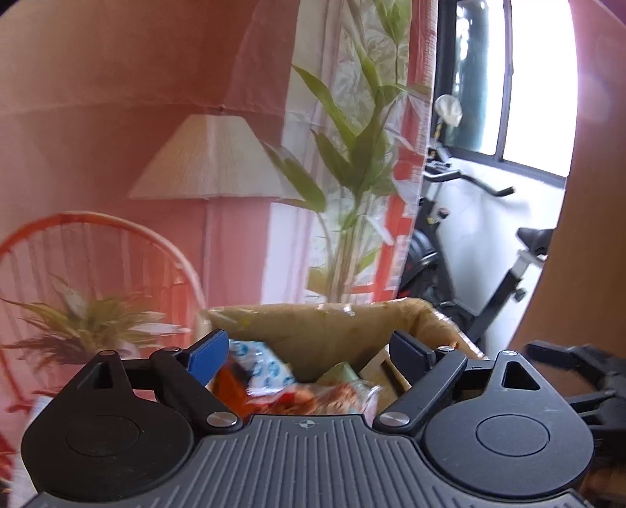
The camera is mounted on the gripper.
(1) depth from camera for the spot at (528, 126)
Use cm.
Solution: 102.0
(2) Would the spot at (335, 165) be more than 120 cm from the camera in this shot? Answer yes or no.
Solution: No
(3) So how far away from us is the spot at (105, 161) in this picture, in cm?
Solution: 28.7
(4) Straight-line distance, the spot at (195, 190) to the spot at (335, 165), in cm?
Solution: 24.5
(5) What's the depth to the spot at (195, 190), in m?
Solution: 0.375
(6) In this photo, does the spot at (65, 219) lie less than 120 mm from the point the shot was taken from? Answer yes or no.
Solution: No
